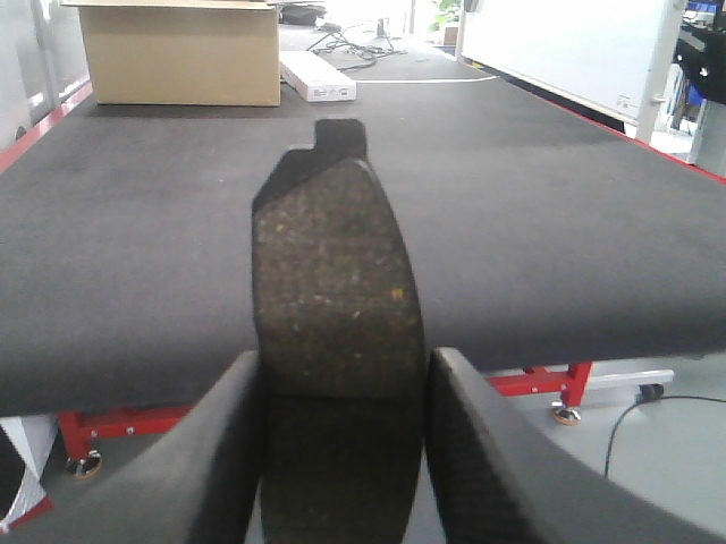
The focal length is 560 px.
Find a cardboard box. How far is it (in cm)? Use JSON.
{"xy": [154, 51], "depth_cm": 133.9}
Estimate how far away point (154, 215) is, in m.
0.816
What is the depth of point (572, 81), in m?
1.520
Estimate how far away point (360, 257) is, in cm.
11.1
